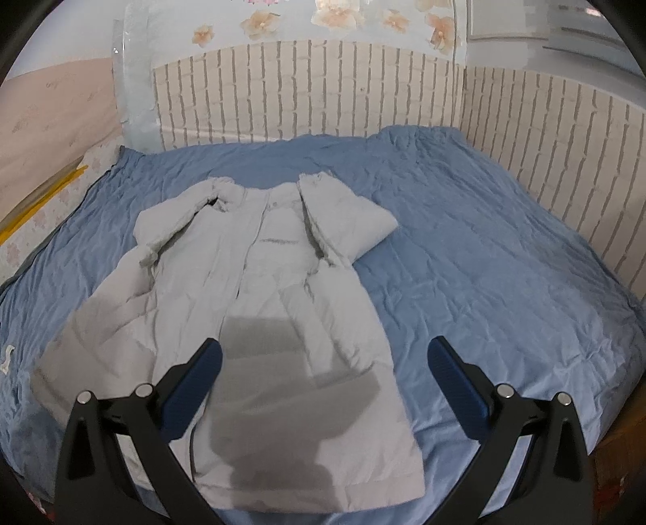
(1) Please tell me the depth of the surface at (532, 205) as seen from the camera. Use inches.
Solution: about 28.1 inches
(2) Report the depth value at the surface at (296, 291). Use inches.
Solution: about 13.9 inches
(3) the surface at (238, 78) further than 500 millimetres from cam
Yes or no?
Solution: yes
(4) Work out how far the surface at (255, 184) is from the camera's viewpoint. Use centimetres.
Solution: about 77.1 centimetres
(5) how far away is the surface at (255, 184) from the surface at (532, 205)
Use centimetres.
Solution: about 106.9 centimetres
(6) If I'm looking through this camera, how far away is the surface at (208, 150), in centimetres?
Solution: about 108.7 centimetres
